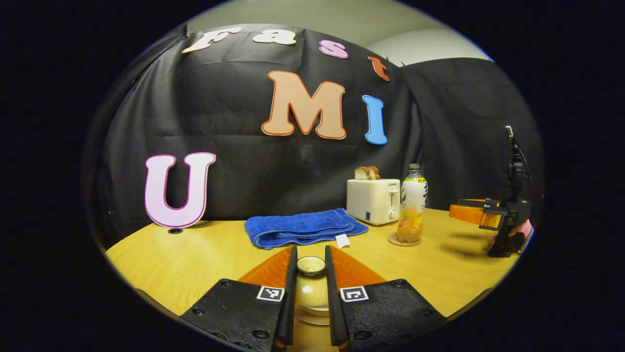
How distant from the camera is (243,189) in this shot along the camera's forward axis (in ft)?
1.709

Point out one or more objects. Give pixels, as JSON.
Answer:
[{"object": "teacup lid", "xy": [311, 265]}]

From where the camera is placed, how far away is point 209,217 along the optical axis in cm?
47.8

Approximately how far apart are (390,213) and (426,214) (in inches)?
9.72

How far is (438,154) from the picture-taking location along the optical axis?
0.800m

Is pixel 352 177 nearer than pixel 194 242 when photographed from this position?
No

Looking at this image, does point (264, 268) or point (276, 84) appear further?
point (276, 84)

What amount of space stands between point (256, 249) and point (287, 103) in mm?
574

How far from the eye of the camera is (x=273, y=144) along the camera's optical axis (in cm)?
54.9

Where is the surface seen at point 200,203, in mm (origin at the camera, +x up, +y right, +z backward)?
(-96, -379, -420)

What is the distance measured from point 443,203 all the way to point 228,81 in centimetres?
139.1

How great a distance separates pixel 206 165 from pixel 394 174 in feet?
2.994

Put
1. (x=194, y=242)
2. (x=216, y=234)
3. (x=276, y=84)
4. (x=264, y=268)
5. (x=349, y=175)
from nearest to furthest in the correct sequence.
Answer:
(x=264, y=268)
(x=194, y=242)
(x=216, y=234)
(x=276, y=84)
(x=349, y=175)

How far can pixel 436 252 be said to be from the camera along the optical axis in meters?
0.224

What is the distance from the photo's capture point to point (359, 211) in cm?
56.1

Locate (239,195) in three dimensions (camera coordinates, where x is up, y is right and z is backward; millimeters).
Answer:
(-71, -269, -517)

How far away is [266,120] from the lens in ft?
1.733

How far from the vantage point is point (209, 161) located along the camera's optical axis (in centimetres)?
46.2
